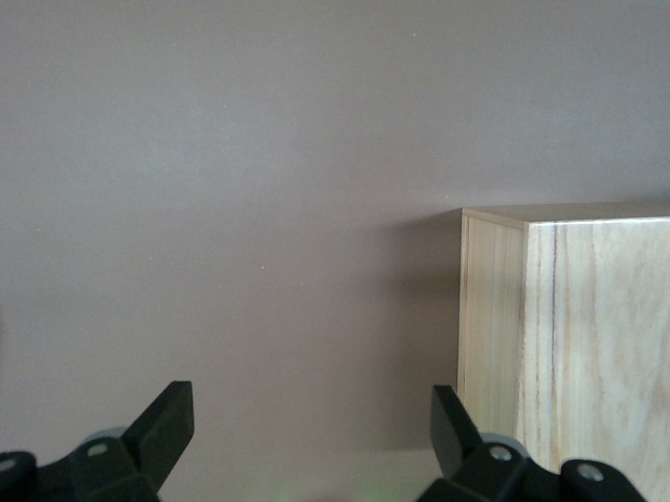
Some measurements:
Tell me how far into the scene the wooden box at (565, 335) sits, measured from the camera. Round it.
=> 17 inches
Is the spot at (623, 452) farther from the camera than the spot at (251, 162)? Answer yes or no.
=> no
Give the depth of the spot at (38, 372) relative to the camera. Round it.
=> 26 inches
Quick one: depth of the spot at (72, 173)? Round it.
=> 24 inches
